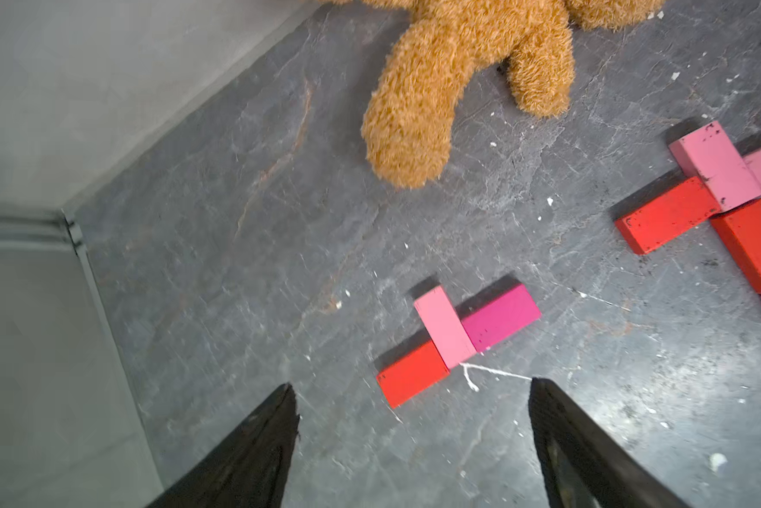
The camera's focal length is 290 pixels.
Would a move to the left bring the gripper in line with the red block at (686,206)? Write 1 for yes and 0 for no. 0
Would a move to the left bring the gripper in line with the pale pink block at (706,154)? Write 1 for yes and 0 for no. 0
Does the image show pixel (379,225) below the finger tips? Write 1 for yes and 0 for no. 0
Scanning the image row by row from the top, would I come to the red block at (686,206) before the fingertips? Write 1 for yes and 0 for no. 1
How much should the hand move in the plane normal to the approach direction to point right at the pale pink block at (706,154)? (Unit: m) 0.218 m to the right, 0.043 m up
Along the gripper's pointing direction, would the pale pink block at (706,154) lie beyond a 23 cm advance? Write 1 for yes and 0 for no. 0
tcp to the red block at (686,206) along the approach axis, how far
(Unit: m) 0.139 m
